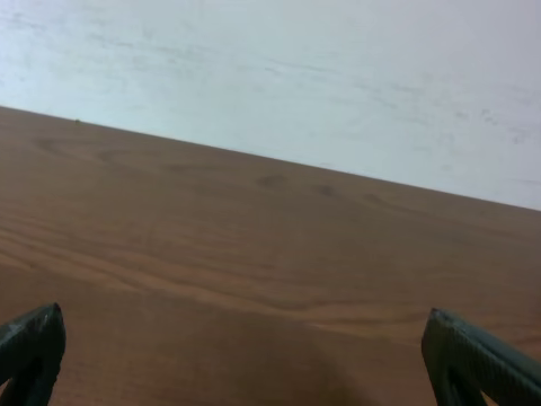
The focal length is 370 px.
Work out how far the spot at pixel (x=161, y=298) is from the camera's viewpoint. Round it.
0.31 m from the camera.
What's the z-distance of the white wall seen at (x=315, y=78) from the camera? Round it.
Maybe 0.55 m.
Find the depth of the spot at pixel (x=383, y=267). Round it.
Close to 0.42 m.
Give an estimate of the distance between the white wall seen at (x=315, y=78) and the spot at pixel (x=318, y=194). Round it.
Straight line: 0.17 m.
